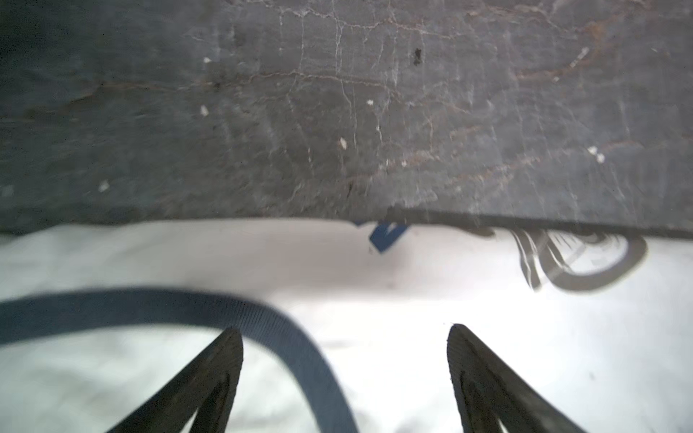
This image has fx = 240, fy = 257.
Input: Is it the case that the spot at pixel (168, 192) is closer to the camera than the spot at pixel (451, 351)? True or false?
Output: false
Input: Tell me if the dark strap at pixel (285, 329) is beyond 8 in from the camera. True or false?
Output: false
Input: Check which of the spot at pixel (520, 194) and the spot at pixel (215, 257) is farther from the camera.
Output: Looks like the spot at pixel (520, 194).
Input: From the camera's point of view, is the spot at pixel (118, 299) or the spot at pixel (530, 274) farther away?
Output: Probably the spot at pixel (530, 274).
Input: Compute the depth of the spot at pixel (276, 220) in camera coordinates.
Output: About 5 in.
